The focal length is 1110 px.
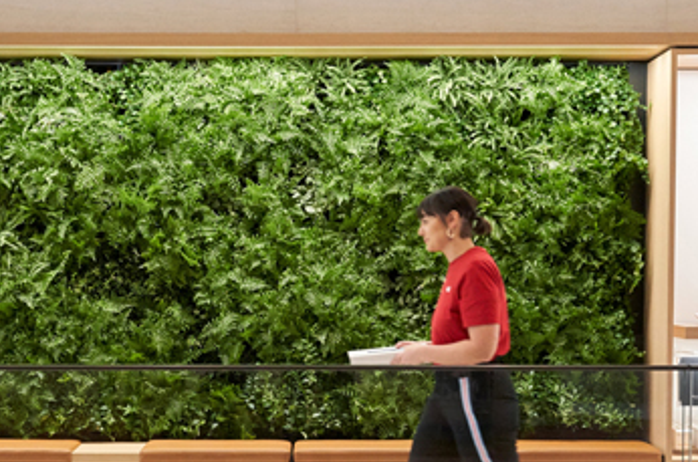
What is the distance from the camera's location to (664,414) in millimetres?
2965

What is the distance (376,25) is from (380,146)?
0.62 meters

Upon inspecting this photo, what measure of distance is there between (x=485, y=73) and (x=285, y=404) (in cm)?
299

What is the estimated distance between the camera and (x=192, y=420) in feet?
9.86

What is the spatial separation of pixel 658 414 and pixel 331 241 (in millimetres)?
2798

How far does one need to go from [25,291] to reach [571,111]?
288 cm

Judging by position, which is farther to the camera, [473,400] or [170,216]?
[170,216]

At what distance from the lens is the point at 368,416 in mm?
3020

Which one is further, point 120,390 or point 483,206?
point 483,206

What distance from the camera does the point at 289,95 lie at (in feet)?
18.4

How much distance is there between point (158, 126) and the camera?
5.55 m

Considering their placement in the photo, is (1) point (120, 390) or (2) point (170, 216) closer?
(1) point (120, 390)

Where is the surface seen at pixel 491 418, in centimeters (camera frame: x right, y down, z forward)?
(40, 52, 305)

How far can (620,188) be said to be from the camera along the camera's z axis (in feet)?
18.2

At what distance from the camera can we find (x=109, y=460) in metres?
3.03

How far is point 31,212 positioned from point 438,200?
2454 millimetres

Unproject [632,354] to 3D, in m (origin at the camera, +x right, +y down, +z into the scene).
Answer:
(1.44, 0.63, 5.56)

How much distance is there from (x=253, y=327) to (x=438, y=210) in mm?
1744

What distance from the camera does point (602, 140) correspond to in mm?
5551

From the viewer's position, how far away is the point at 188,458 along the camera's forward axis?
119 inches

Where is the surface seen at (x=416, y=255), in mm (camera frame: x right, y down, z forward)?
(339, 124, 5537)
